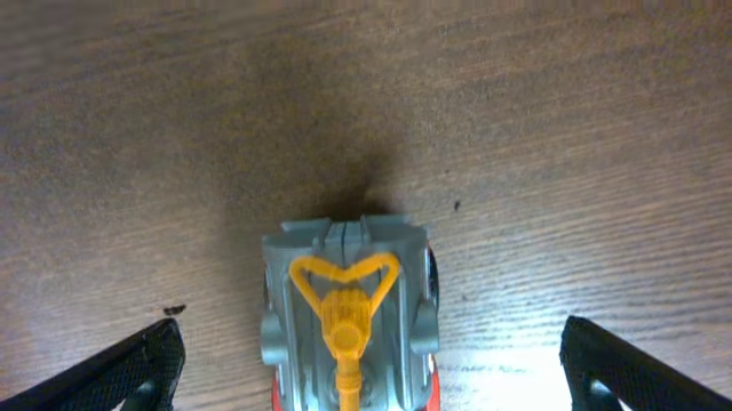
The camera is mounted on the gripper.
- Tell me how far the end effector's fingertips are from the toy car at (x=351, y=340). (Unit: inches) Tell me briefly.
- Approximately 0.5 inches.
